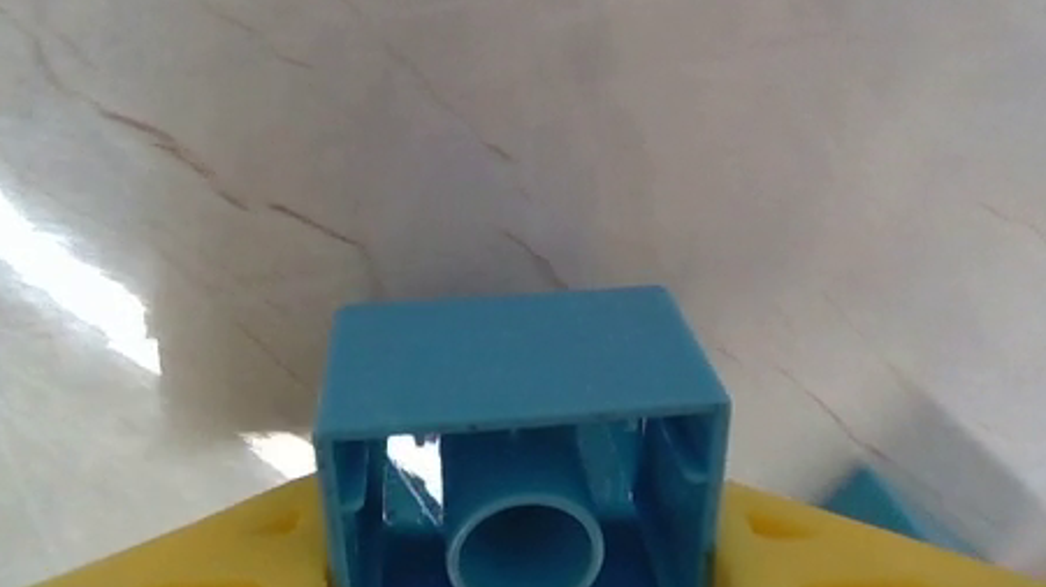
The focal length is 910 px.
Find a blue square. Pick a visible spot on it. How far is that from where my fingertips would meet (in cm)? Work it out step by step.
Where the fingertips would meet: pixel (525, 528), depth ≈ 9.3 cm
Blue square: pixel (523, 448), depth ≈ 7.8 cm
Forward = object depth − fingertip depth = 7.8 − 9.3 = -1.5 cm
Right of the fingertips ≈ 0.0 cm
Down from the fingertips ≈ -1.3 cm
Distance = √(forward² + right² + down²) = √((-1.5)² + 0.0² + (-1.3)²) = 2.0 cm
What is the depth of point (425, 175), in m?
0.094
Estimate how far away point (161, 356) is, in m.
0.095
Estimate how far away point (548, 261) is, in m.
0.100
